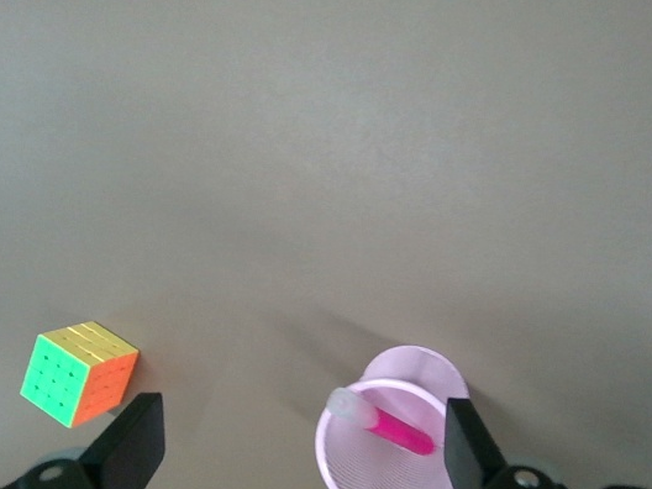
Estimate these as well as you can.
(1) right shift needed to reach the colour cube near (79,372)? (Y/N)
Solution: N.
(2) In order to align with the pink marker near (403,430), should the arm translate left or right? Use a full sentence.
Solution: Horizontally, the pink marker near (403,430) is offset from the gripper to the right.
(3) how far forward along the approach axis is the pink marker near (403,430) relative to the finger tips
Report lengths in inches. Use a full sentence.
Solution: Moving straight along its axis, the tool tip reaches the level of the pink marker near (403,430) after 5.7 inches.
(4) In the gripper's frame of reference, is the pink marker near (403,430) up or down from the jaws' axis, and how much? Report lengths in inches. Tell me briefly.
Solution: Go 2.9 inches down.
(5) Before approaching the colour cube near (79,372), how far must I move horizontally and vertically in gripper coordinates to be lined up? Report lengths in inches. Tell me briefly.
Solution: Shift 7.8 inches to the left and 2.4 inches down.
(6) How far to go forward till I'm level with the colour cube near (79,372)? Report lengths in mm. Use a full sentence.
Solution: To be level with the colour cube near (79,372), the gripper must still advance 219 millimeters.
